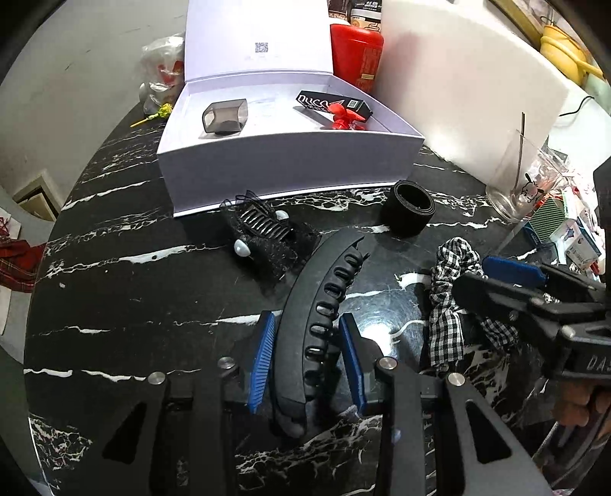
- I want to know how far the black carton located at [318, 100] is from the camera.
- The depth is 25.9 centimeters.
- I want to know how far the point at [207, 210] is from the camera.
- The depth is 17.1 centimeters.
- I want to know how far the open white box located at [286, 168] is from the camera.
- The depth is 16.8 centimeters.
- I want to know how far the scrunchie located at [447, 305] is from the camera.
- The depth is 12.8 centimeters.
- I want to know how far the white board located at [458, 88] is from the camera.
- The depth is 20.3 centimeters.
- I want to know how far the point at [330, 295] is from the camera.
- The depth is 12.7 centimeters.
